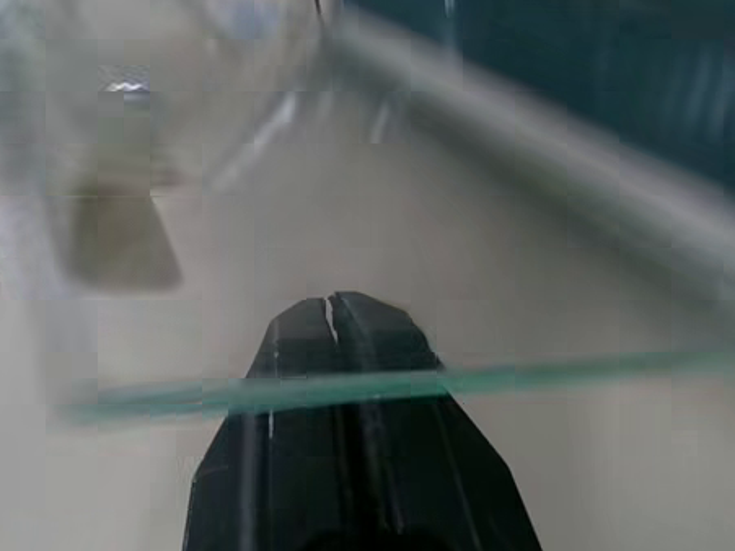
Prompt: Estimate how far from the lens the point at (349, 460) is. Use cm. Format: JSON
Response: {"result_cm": 6.4}

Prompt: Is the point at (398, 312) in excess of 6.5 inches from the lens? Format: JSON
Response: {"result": false}

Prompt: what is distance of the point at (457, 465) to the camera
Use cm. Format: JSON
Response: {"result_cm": 6.3}

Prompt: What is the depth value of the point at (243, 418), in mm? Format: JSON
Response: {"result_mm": 66}

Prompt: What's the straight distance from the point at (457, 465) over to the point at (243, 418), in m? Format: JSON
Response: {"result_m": 0.022}

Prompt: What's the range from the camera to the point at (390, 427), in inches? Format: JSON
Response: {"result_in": 2.6}

